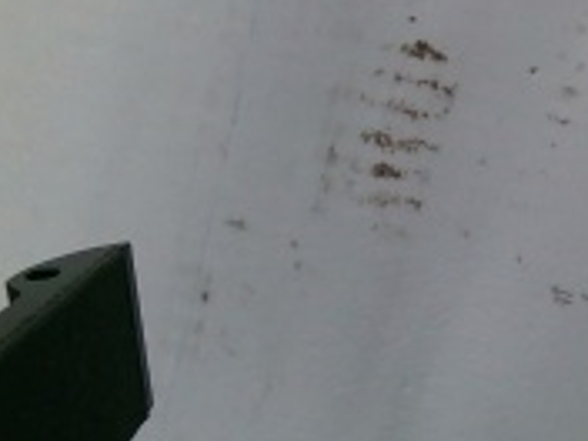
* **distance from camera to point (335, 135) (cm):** 27.2
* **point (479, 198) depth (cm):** 26.2
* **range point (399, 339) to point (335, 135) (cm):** 8.1
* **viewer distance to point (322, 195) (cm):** 27.6
